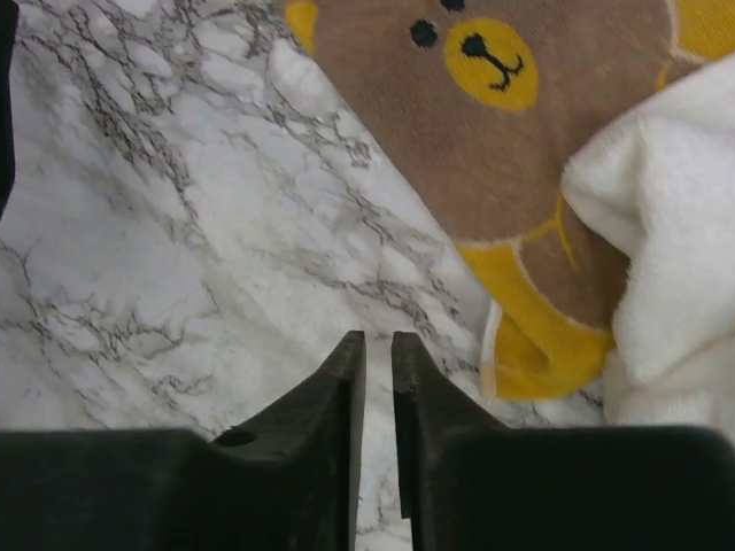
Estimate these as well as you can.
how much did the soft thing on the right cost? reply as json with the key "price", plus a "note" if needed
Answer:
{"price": null, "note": "can't tell the price from a photo"}
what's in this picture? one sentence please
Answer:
a dark gripper is over a white and grey marble-patterned surface, with a brown and yellow bear-face towel partly folded over to show its white side.
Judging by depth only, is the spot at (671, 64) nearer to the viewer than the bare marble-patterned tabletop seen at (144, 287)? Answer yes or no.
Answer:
yes
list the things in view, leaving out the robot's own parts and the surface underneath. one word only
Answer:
towel
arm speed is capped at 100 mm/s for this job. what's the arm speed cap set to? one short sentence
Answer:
the arm speed cap is 100 mm/s.
